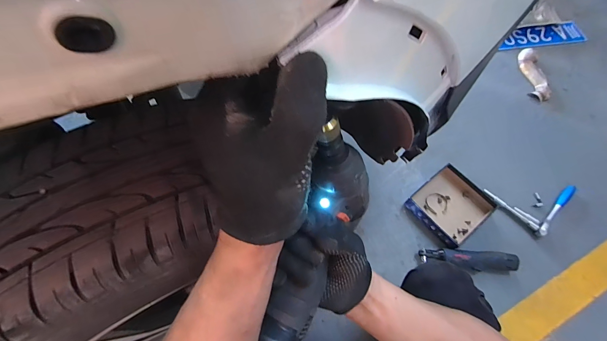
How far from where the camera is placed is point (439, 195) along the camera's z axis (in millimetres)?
1001

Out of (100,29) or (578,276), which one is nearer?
(100,29)

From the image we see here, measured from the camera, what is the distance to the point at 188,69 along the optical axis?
129 mm

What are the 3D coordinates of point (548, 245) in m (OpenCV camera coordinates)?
(0.753, 0.232, 0.911)

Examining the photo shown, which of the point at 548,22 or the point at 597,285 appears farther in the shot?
the point at 548,22

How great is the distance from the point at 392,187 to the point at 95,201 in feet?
2.86

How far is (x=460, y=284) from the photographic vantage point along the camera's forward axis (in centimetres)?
42.3

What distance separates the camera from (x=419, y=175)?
1004 millimetres

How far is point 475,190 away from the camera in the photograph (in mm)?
980

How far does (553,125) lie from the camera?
3.828 feet

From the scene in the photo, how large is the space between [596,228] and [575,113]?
46.1 cm

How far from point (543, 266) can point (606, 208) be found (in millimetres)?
398

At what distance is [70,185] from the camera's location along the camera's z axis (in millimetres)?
288

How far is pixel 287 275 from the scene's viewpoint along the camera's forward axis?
28.5 cm

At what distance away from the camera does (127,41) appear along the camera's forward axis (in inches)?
4.22

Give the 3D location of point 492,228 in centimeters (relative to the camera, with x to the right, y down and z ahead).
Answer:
(60.4, 18.6, 94.7)

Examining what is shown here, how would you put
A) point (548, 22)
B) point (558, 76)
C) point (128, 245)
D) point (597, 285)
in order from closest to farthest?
point (128, 245)
point (597, 285)
point (558, 76)
point (548, 22)

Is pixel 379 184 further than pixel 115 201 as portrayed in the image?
Yes

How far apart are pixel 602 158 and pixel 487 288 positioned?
2.393 feet

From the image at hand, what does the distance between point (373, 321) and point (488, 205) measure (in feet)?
2.65

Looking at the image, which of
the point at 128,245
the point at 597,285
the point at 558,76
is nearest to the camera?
the point at 128,245

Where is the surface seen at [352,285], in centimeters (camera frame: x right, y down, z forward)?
(5.3, 12.5, 32.2)

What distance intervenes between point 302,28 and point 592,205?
134.8 cm
